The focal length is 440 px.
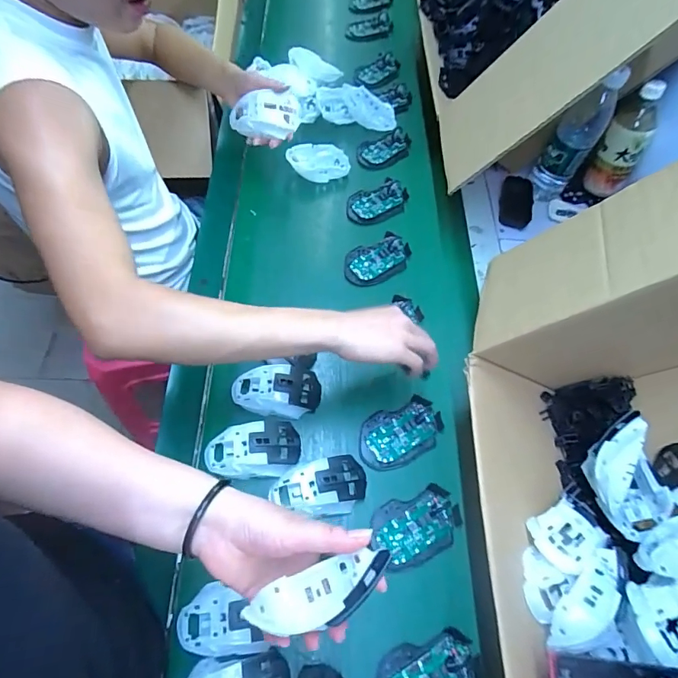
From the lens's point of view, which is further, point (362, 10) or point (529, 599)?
point (362, 10)

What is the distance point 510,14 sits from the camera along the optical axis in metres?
0.812

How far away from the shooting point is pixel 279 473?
522 millimetres

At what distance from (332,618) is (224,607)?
200 millimetres

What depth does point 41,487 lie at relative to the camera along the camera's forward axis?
29.9 centimetres

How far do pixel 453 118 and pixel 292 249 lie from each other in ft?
1.100

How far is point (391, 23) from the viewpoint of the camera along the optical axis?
106.0 cm

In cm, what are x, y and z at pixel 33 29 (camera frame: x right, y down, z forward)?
(-33.8, -34.2, 48.1)

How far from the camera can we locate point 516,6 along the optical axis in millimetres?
803

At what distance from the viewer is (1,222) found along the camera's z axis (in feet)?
3.978

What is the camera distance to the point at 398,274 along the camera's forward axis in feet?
2.322

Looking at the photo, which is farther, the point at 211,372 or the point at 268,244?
the point at 268,244

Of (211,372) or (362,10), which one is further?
(362,10)

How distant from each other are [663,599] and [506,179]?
0.663 metres

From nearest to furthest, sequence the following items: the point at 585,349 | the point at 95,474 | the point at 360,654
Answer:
1. the point at 95,474
2. the point at 360,654
3. the point at 585,349

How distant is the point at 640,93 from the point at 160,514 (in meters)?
0.881

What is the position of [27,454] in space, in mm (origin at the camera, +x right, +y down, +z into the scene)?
(-217, 80, 301)

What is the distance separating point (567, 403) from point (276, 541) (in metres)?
0.430

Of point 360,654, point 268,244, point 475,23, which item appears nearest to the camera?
point 360,654

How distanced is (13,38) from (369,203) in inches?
19.98

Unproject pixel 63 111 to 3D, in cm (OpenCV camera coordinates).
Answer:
(-28.4, -23.5, 44.9)

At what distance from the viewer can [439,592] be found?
0.491 meters

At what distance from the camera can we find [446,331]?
0.659 meters
